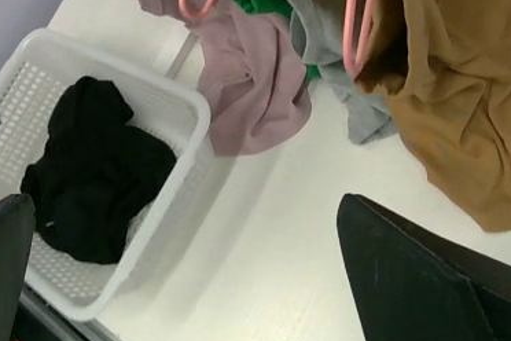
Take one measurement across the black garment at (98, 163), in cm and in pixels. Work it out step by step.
Physical size ≈ 19.4 cm
Edge pixels: (52, 245), (130, 109)
Size in pixels = √((130 − 52)² + (245 − 109)²) = 157 px
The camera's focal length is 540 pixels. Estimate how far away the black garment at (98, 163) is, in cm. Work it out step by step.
Distance = focal length × physical size ÷ size in pixels = 540 × 19.4 ÷ 157 = 66.7 cm
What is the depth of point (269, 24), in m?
0.621
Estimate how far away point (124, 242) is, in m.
0.653
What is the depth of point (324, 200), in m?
0.562
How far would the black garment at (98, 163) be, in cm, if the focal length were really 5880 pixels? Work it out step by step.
Distance = focal length × physical size ÷ size in pixels = 5880 × 19.4 ÷ 157 = 726.6 cm
